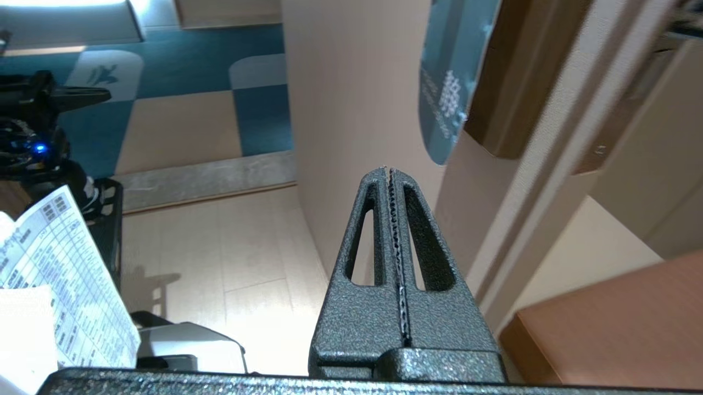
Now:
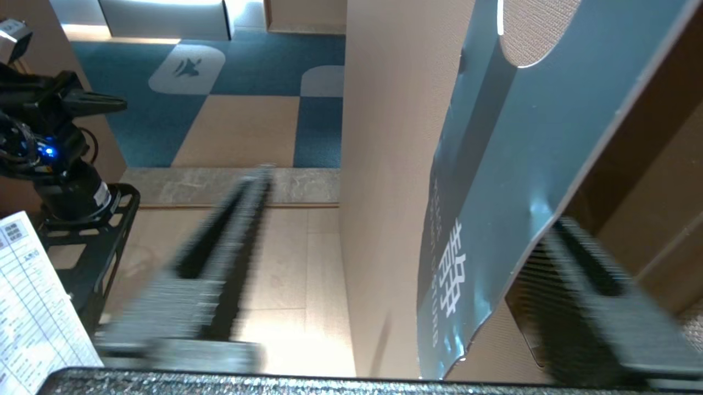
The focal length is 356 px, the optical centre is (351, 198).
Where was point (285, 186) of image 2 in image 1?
[240, 174]
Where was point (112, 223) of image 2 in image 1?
[104, 212]
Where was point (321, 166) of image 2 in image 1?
[270, 151]
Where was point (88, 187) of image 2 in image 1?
[77, 181]
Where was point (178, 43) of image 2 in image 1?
[83, 50]
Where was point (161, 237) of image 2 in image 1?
[124, 243]
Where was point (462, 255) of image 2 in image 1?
[455, 80]
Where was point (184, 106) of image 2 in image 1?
[110, 114]
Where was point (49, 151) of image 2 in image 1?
[40, 148]
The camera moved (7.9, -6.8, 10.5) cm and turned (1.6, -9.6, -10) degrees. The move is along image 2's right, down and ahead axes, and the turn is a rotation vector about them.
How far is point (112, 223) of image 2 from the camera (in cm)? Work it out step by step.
Match in image 1: (104, 212)
Lens distortion: small
Corrected for the turn = (104, 212) rotated by (-1.6, 9.6, 10) degrees = (184, 186)
Shift in x = 184 - 112 = 72 px
Pixels from centre = 184 - 351 = -167 px
Depth = (focal length × move right - pixels from centre × move ahead) / shift = (356 × 7.9 - (-167) × 10.5) / 72 = (2812.4 - (-1753.5)) / 72 = 4565.9 / 72 = 63.4 cm
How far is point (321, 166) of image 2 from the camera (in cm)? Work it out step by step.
Match in image 1: (270, 151)
Lens distortion: small
Corrected for the turn = (270, 151) rotated by (-1.6, 9.6, 10) degrees = (339, 154)
Shift in x = 339 - 321 = 18 px
Pixels from centre = 339 - 351 = -12 px
Depth = (focal length × move right - pixels from centre × move ahead) / shift = (356 × 7.9 - (-12) × 10.5) / 18 = (2812.4 - (-126)) / 18 = 2938.4 / 18 = 163.2 cm
